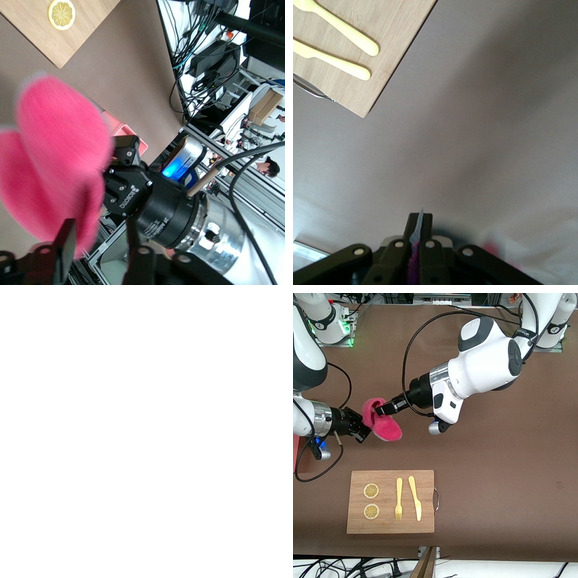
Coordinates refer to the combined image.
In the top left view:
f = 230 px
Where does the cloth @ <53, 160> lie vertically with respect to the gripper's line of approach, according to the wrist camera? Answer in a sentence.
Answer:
Jog 4.8cm up.
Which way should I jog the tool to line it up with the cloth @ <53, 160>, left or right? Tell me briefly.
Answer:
left
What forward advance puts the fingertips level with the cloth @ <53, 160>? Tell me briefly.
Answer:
Roughly 2.0cm ahead of the tips.
